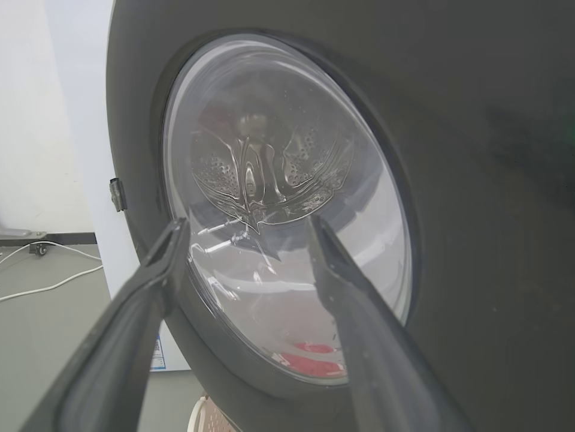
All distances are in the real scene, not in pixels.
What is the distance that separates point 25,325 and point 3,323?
0.231ft

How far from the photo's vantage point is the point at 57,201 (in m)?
0.985

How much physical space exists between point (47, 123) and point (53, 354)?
71.2 cm

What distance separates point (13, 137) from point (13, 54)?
26.6 cm

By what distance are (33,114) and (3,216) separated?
430 mm

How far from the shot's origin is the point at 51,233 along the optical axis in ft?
3.399

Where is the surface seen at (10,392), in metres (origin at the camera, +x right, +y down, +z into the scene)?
(-0.602, 0.389, 0.561)

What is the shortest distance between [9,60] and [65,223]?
572mm

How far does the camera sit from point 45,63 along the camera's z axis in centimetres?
78.0

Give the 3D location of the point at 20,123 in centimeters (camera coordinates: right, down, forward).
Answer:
(-87.5, -30.4, 84.2)

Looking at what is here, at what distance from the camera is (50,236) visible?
1039 millimetres

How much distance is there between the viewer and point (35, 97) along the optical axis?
0.819m

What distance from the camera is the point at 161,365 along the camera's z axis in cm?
60.1

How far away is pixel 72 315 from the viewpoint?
772 mm

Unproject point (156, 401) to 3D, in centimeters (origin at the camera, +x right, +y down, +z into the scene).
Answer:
(-27.0, 38.4, 58.4)

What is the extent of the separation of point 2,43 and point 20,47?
0.054 m

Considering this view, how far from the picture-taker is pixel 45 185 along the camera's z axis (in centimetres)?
95.1

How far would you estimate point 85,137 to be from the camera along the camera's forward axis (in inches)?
14.97
